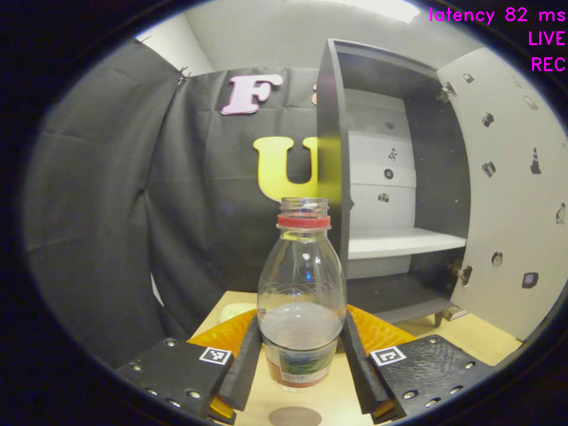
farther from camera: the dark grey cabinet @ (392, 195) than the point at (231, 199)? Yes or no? No.
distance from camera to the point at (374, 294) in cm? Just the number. 47
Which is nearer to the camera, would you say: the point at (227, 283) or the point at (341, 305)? point at (341, 305)
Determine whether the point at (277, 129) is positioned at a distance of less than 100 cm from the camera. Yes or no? Yes.
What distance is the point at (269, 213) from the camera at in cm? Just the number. 75
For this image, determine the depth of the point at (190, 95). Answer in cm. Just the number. 76
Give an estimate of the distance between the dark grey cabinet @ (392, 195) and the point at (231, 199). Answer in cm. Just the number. 62
